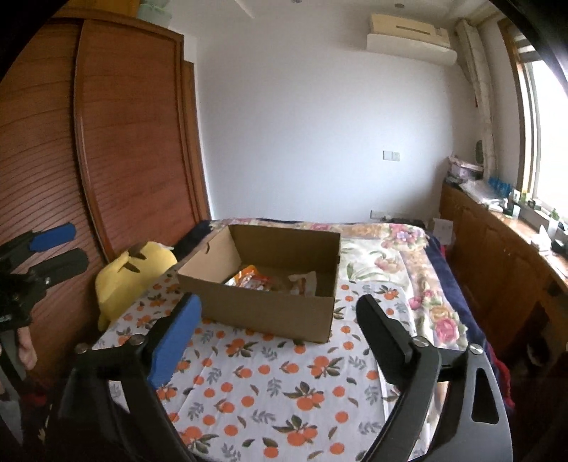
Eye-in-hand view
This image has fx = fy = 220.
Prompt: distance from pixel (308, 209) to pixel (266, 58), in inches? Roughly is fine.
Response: 64 in.

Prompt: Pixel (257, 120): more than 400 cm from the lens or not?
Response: No.

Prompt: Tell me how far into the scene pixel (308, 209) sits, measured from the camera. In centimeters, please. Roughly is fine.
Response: 223 cm.

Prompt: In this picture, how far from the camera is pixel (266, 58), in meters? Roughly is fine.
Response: 1.60 m.

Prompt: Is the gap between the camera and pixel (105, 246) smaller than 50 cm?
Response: No.

